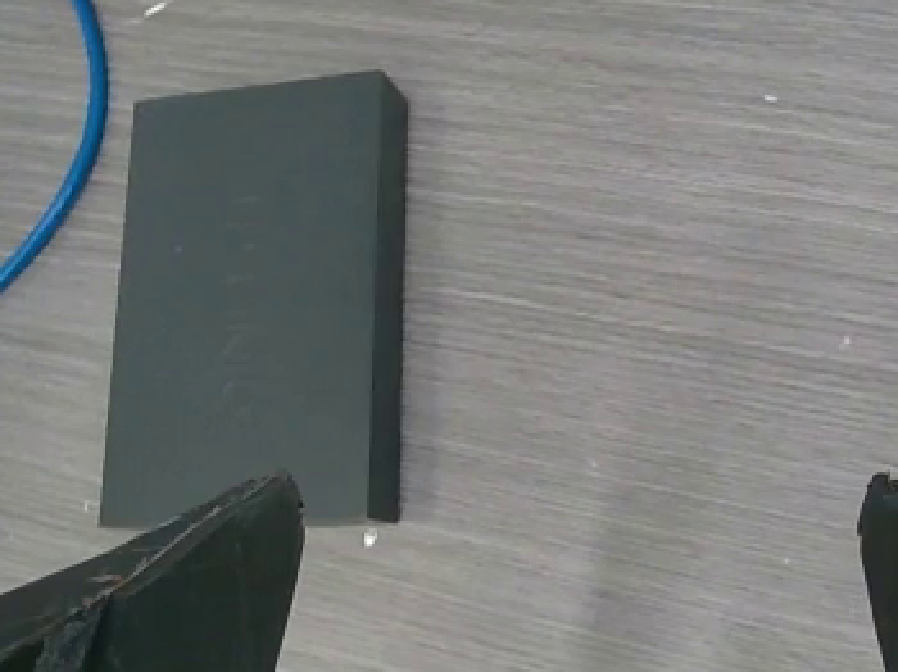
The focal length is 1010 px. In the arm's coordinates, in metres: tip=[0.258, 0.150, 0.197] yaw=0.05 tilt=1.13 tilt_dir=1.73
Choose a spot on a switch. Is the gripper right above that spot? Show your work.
Switch: pixel (255, 301)
Going straight down, the gripper lands at: (715, 581)
Error right in the picture: about -0.152 m
Error up in the picture: about 0.094 m
Picture right, in the arm's axes = (cos(yaw), sin(yaw)) = (cos(0.05), sin(0.05)) = (0.999, 0.050)
Picture up, in the arm's axes = (-sin(yaw), cos(yaw)) = (-0.050, 0.999)
Move = error right * picture right + error up * picture up = -0.152 * (0.999, 0.050) + 0.094 * (-0.050, 0.999) = (-0.157, 0.086) m
New position = tip + move = (0.258, 0.150) + (-0.157, 0.086) = (0.101, 0.236) m
Distance to move = sqrt((-0.157)^2 + 0.086^2) = 0.179 m
Lined up (within 0.02 m)? 0.179 >= 0.02, so no
